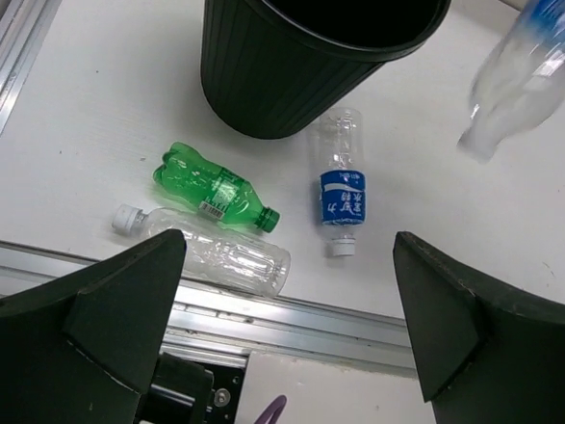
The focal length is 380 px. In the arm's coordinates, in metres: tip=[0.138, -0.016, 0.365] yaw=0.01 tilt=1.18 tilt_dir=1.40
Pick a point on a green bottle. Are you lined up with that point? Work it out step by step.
Green bottle: at (223, 197)
Where the gripper would land if lowered straight down: (191, 276)
Gap right in the picture ≈ 0.027 m
Gap up in the picture ≈ 0.092 m
Picture right, in the arm's axes = (cos(yaw), sin(yaw)) = (cos(0.01), sin(0.01)) = (1.000, 0.010)
Picture up, in the arm's axes = (-sin(yaw), cos(yaw)) = (-0.010, 1.000)
Move = gap right × picture right + gap up × picture up = 0.027 × (1.000, 0.010) + 0.092 × (-0.010, 1.000) = (0.026, 0.092) m
New position = tip + move = (0.138, -0.016) + (0.026, 0.092) = (0.164, 0.076) m
Length of the move = √(0.026² + 0.092²) = 0.096 m
Lined up (within 0.02 m)? 0.096 ≥ 0.02, so no
